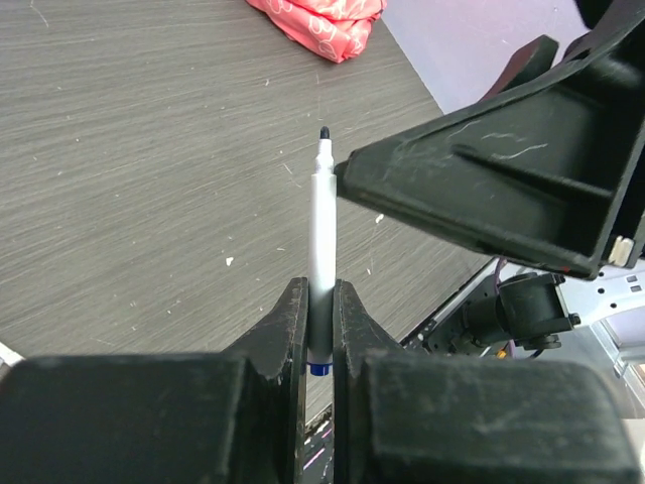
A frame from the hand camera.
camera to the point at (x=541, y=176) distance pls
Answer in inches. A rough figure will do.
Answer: 5
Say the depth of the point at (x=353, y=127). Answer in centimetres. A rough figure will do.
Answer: 60
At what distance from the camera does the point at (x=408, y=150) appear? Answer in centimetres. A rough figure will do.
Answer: 12
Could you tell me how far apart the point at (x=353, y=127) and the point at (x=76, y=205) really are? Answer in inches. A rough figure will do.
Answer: 15
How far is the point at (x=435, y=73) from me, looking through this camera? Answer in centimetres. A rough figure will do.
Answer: 76
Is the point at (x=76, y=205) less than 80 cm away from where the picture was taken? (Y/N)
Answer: Y
